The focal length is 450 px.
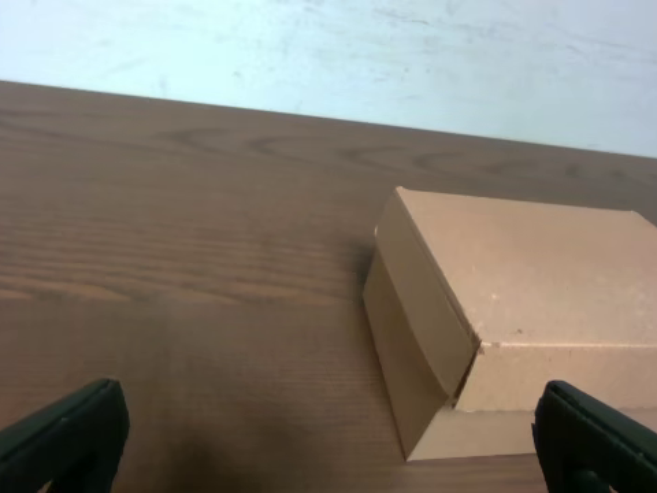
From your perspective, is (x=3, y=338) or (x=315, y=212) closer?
(x=3, y=338)

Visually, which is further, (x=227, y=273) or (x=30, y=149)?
(x=30, y=149)

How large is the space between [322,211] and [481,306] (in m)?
0.250

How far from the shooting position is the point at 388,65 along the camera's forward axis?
0.578 metres

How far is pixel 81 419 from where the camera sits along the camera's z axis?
7.9 cm

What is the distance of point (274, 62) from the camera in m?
0.554

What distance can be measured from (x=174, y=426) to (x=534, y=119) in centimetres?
64.7

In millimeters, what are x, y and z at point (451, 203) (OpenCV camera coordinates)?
(79, -28, 286)

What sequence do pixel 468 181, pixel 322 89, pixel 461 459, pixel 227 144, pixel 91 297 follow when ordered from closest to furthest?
pixel 461 459 < pixel 91 297 < pixel 227 144 < pixel 468 181 < pixel 322 89

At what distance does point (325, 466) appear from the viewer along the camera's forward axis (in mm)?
242

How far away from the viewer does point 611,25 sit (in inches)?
23.27

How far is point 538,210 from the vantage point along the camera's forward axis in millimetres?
302

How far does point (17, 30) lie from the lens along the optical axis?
48.9 centimetres

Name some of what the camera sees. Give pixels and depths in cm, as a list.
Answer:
- pale wall (325, 55): 55.7 cm
- container (559, 315): 20.8 cm

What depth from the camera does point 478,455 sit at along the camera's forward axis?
0.262 metres

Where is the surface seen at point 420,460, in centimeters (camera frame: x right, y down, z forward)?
(5.3, 12.3, 25.4)

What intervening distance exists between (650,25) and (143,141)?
0.676 meters

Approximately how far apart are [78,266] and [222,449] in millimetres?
177
